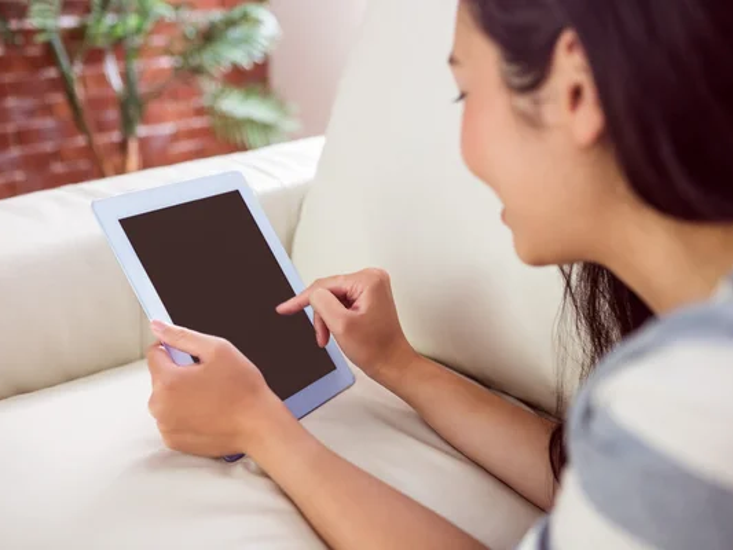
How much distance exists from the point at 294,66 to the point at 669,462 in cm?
233

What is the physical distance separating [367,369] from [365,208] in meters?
0.19

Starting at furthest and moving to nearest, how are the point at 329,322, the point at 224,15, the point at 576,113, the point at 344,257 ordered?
1. the point at 224,15
2. the point at 344,257
3. the point at 329,322
4. the point at 576,113

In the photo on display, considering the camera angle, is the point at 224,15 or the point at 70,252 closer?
the point at 70,252

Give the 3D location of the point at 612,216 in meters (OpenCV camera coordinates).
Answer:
(0.14, -0.03, 0.46)

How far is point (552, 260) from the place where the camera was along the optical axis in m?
0.53

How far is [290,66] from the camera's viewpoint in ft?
8.27

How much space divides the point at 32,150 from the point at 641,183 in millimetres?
2079

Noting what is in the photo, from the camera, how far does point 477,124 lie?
0.50 metres

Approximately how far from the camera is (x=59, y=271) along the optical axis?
83cm

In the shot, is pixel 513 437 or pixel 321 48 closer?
pixel 513 437

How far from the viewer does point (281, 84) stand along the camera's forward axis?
2.59 meters

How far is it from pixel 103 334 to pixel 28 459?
235mm

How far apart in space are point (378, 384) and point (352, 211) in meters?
0.19

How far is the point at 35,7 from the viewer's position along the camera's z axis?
1882 millimetres

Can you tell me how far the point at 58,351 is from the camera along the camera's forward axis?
0.84m

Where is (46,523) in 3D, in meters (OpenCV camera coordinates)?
(-0.22, 0.17, 0.58)

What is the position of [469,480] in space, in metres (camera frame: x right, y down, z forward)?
(0.08, 0.17, 0.68)

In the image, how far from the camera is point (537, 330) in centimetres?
75

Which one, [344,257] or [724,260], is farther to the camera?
[344,257]

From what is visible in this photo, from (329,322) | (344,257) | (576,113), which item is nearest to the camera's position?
(576,113)

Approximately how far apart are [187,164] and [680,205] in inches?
29.0

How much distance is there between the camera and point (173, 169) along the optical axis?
3.31ft
